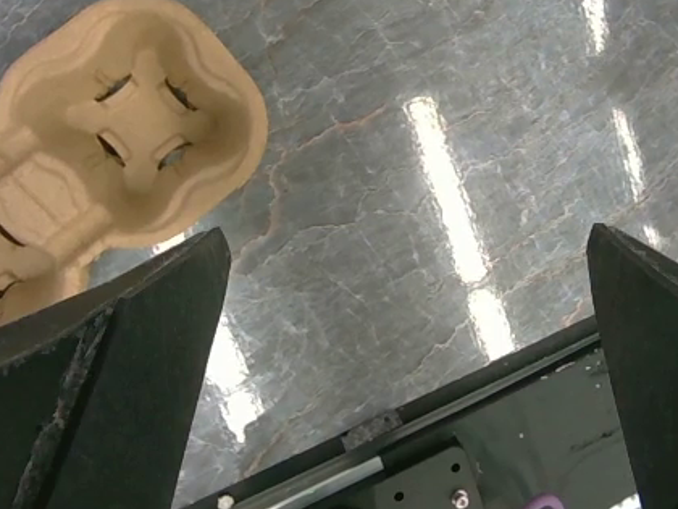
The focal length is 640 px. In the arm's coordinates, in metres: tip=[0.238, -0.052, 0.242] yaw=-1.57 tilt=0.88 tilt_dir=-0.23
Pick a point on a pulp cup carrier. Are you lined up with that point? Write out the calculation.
Pulp cup carrier: pixel (81, 152)
Where the gripper would land, going straight down: (305, 180)
Error right in the picture: about -0.112 m
Error up in the picture: about 0.019 m
Picture right, in the arm's axes = (cos(yaw), sin(yaw)) = (cos(-1.57), sin(-1.57)) = (0.001, -1.000)
Picture up, in the arm's axes = (-sin(yaw), cos(yaw)) = (1.000, 0.001)
Move = error right * picture right + error up * picture up = -0.112 * (0.001, -1.000) + 0.019 * (1.000, 0.001) = (0.019, 0.112) m
New position = tip + move = (0.238, -0.052) + (0.019, 0.112) = (0.257, 0.060) m
Length of the move = sqrt(0.019^2 + 0.112^2) = 0.114 m
Lined up (within 0.02 m)? 0.114 >= 0.02, so no
